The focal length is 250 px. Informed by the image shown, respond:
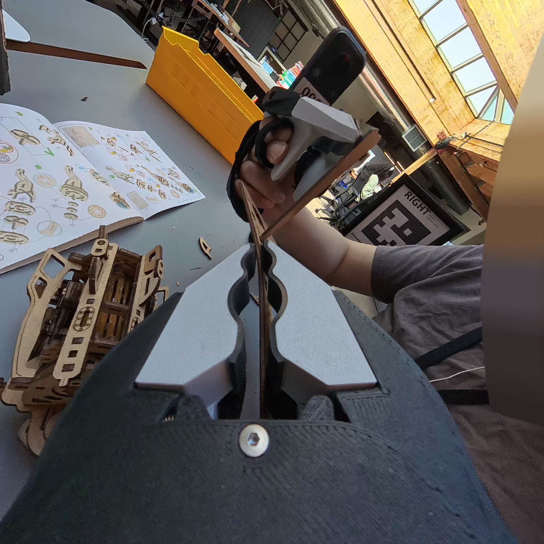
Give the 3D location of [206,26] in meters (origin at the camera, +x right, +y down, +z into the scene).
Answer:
(-1.118, -4.240, 4.146)

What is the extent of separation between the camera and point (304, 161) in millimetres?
225

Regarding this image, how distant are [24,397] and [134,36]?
850 millimetres

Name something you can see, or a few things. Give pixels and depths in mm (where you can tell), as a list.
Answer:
- yellow bin [202,97]: 498 mm
- open instruction booklet [60,174]: 218 mm
- partly built wooden model [86,316]: 120 mm
- grey table [98,84]: 372 mm
- thin wooden sheet [265,316]

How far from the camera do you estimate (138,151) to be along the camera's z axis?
0.346 m

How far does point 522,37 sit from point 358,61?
5066 mm

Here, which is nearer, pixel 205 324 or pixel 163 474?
pixel 163 474

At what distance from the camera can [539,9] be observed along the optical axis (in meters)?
3.040

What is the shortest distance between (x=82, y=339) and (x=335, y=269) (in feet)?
1.438

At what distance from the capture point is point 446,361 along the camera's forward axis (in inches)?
13.02

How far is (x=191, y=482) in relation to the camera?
4.5 centimetres

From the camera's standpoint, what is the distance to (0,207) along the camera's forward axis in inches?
6.98

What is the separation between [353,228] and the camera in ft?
3.027

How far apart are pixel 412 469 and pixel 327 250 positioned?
43.9 centimetres

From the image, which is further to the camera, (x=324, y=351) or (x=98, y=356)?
(x=98, y=356)

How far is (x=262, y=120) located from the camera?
224 millimetres

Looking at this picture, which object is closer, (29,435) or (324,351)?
(324,351)

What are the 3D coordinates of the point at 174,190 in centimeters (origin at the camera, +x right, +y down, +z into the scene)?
(-14.2, -11.9, 35.4)
